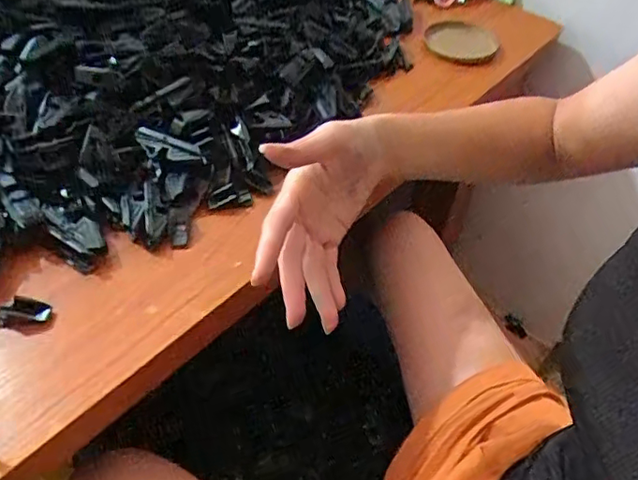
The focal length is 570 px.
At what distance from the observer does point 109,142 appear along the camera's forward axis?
0.539 meters

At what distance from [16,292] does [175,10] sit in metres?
0.331

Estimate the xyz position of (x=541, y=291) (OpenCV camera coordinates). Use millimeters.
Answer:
(465, 107, 1197)

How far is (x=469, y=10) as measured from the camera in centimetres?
79.9

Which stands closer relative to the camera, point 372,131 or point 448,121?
point 372,131

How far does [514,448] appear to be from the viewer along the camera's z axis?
50.2 cm

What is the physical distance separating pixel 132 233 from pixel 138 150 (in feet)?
0.301

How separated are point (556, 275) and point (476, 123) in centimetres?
85.3

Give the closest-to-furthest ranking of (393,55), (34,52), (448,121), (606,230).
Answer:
1. (448,121)
2. (34,52)
3. (393,55)
4. (606,230)

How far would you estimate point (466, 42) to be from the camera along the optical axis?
743 millimetres

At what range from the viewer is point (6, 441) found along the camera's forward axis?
37.5cm

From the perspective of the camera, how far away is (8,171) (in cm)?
50.8

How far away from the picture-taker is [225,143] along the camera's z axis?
0.559 m

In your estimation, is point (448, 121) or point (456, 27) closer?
point (448, 121)

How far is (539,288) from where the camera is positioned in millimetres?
1194

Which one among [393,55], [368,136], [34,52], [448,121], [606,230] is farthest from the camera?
[606,230]

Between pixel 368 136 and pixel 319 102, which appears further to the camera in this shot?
pixel 319 102

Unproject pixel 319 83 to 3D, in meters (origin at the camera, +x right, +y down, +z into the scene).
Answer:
(0.001, -0.166, 0.604)

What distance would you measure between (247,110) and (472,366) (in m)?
0.357

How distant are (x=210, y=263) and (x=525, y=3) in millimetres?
626

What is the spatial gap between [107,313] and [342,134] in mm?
237

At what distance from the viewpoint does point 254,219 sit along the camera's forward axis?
1.729ft

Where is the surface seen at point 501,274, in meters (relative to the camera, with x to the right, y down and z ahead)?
(0.372, 0.069, 1.161)
